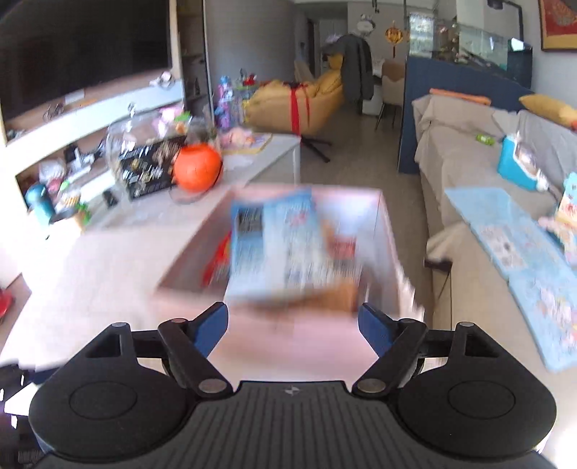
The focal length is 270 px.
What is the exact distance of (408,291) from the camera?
0.271 m

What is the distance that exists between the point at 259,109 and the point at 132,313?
176.1 centimetres

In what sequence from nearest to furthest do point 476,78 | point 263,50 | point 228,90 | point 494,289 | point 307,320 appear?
point 307,320
point 494,289
point 476,78
point 228,90
point 263,50

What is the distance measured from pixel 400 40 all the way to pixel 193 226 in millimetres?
5591

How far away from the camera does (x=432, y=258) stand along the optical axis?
70.7 cm

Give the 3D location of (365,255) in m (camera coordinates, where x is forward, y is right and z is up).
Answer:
(0.316, 0.088, -0.016)

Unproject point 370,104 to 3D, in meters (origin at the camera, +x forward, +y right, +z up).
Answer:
(3.580, 1.193, 2.094)

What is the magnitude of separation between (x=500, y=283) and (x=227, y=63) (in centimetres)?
368.7

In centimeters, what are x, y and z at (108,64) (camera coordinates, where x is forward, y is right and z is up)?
(134.5, -140.8, 135.8)

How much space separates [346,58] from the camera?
148.2 cm

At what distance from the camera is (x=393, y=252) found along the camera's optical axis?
220 mm

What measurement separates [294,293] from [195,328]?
0.342 ft

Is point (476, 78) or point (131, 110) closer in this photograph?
point (131, 110)

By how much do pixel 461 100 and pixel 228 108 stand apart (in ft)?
8.747

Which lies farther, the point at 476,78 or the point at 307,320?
the point at 476,78

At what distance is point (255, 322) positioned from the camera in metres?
0.197

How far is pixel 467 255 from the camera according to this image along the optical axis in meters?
0.532

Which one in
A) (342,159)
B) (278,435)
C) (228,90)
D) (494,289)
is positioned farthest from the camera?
(228,90)

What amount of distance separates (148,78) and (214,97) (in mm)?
1144

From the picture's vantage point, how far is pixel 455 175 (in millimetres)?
790

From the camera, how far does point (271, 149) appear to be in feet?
3.512

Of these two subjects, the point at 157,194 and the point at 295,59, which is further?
the point at 295,59

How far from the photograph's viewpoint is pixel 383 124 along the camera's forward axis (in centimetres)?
315.9
